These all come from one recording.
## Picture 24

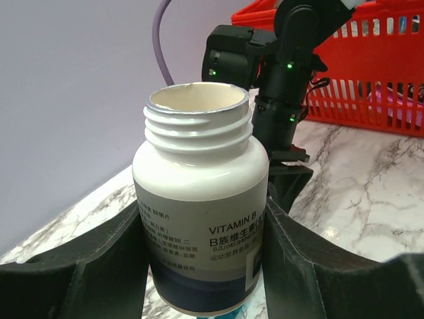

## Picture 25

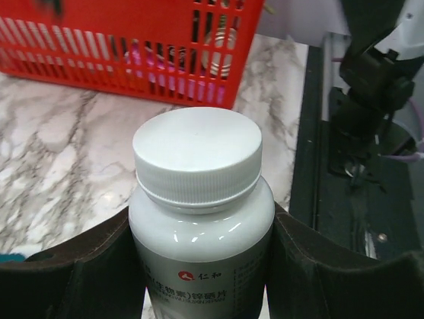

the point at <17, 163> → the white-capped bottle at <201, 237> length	15.0 in
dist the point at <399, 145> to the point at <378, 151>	1.9 in
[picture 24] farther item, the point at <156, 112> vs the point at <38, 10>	the point at <38, 10>
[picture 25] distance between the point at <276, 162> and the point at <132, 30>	9.9 in
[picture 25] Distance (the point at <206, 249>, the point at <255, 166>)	1.1 in
